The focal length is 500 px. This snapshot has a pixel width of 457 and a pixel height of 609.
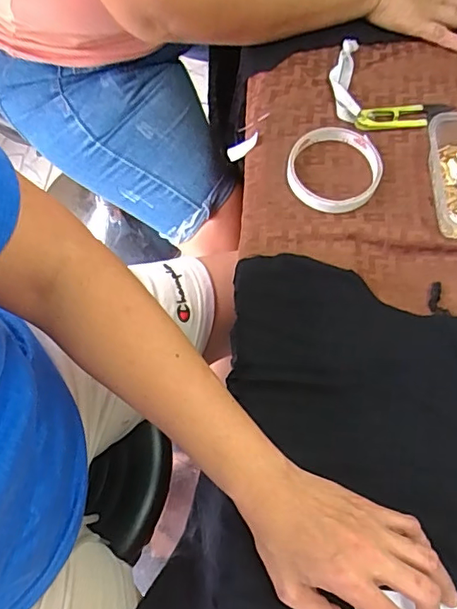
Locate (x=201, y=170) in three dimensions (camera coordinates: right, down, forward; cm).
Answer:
(-3.7, -17.9, 70.6)

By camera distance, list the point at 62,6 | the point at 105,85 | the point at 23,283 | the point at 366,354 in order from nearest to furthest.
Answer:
the point at 23,283 < the point at 366,354 < the point at 62,6 < the point at 105,85

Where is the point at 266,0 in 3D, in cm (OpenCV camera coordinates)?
(3.5, -27.4, 48.9)

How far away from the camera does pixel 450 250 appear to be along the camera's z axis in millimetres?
453

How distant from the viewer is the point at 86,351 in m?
0.342

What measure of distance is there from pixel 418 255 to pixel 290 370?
0.163 m

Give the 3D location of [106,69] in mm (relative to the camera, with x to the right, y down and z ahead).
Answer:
(-153, -291, 666)

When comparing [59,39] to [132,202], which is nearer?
[59,39]

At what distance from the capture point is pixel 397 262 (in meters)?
0.452

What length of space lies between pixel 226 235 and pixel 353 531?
0.488m

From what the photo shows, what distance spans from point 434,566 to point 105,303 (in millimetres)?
287

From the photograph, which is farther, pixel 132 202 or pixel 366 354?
pixel 132 202

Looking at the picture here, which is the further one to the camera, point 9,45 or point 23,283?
point 9,45

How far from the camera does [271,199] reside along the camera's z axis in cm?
46.6

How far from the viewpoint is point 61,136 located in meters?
0.687

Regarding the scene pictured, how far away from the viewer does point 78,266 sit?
333 mm

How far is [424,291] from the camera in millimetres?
442

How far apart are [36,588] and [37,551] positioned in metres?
0.050

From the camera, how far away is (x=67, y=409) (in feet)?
1.497

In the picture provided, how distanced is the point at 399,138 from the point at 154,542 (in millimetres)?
818

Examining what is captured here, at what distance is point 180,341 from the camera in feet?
1.160

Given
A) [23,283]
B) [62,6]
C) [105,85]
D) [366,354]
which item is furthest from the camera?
[105,85]

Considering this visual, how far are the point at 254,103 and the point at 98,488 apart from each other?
44.0 centimetres
